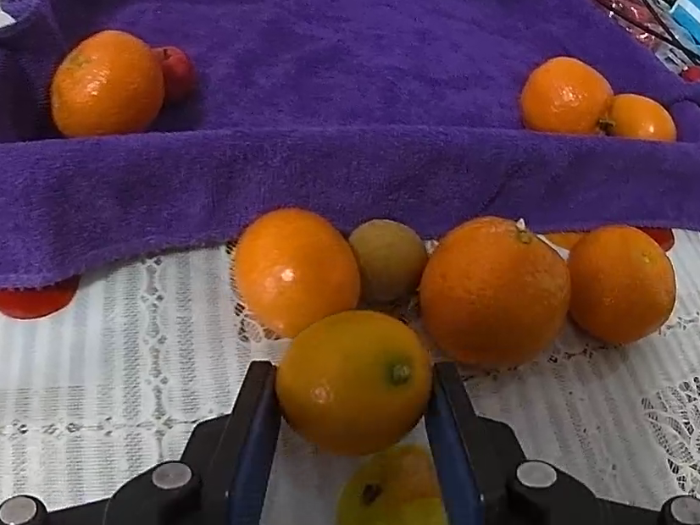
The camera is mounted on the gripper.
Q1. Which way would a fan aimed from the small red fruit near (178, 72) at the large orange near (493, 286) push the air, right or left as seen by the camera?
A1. right

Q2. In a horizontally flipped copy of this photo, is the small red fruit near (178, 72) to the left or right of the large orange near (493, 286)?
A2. right

